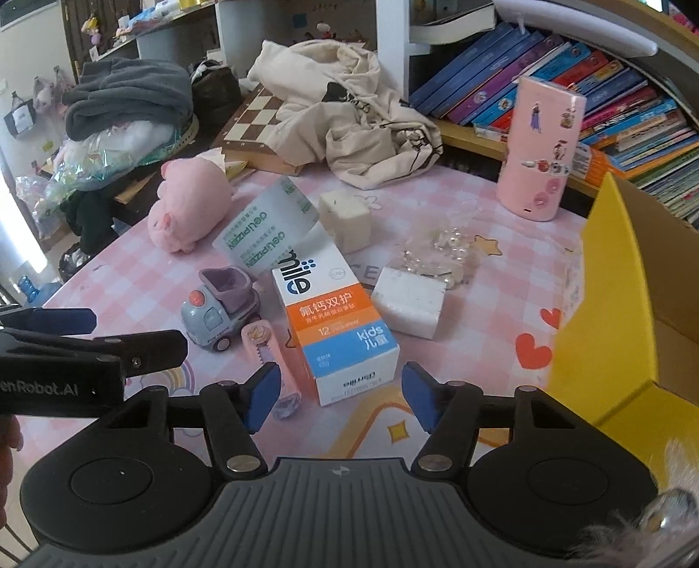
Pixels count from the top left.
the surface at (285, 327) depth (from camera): 24.6 centimeters
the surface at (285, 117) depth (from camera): 36.5 centimeters
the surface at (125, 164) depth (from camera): 34.8 centimeters
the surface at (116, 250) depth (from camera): 33.1 centimeters
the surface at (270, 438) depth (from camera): 18.6 centimeters
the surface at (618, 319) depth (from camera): 11.9 centimeters
